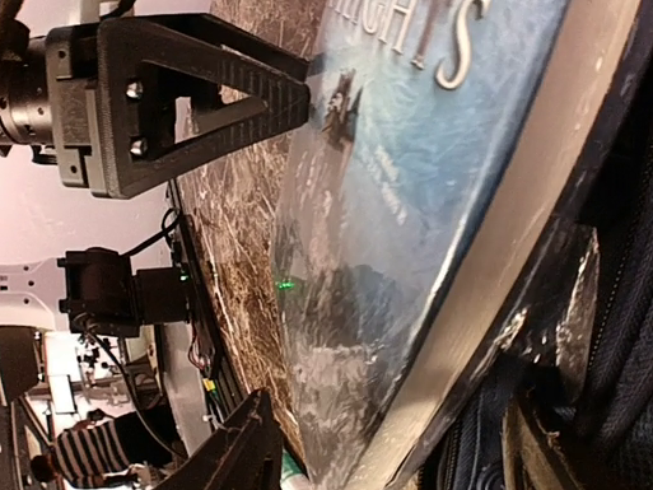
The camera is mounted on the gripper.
Suppose the robot is aiming for the book at (481, 10) but is positioned above the teal-capped marker at (297, 488) by mistake. To fix this, should it move left or right?
right
In Hebrew reading order, which of the book at (481, 10) or the teal-capped marker at (297, 488) would be read first?
the book
After turning the picture upside down, would the teal-capped marker at (297, 488) end up nearer the bottom edge than the book at (481, 10)?
no
Suppose the photo is turned upside down. Does the book at (481, 10) end up nearer the bottom than the teal-capped marker at (297, 488)?
yes
